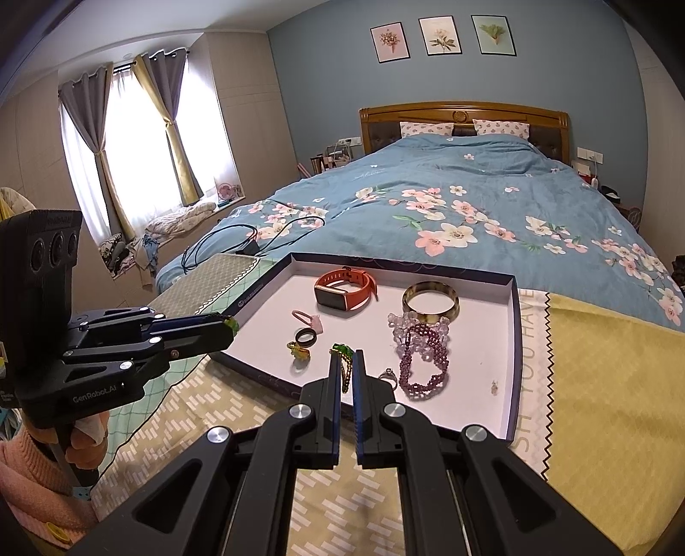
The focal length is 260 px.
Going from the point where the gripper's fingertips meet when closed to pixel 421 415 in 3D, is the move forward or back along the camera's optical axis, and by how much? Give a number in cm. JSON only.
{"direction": "back", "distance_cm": 5.4}

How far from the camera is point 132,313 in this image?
0.481 feet

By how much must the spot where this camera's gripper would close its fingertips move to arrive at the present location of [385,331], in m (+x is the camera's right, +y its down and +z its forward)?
(0.040, -0.002, 0.124)

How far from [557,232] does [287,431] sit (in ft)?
2.634

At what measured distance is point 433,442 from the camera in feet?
0.206

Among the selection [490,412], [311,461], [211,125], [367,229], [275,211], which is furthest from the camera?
[211,125]

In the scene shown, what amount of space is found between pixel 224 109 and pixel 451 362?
2.650 m

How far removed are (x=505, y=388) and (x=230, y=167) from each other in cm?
264.8

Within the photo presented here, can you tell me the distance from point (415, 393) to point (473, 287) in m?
0.141

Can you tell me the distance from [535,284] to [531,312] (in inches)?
7.22

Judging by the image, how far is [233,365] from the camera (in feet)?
0.759

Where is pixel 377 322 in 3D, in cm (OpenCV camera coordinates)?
(3.4, 2.7, 26.6)

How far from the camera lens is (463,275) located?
267 mm

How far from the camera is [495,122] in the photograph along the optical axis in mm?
1327

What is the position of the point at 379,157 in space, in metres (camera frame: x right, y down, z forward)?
(0.232, -0.897, 1.518)

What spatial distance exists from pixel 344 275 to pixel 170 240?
2.044 metres

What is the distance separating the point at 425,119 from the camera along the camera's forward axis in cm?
168.9

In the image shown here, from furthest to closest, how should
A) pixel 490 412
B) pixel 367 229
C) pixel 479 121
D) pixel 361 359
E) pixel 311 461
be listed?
pixel 479 121
pixel 367 229
pixel 490 412
pixel 361 359
pixel 311 461

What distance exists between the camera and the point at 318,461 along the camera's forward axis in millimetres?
66

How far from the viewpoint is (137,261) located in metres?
1.525

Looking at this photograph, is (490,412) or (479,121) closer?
(490,412)

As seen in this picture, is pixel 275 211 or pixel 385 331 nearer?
pixel 385 331

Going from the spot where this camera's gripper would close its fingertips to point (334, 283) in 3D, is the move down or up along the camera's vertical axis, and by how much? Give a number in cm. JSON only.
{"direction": "up", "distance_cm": 5.3}

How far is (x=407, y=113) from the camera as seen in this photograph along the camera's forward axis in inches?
68.54

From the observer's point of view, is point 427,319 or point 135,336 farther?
point 427,319

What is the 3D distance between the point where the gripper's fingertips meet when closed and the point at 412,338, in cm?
11.5

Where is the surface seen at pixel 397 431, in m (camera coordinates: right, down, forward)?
(0.016, 0.042, 0.072)
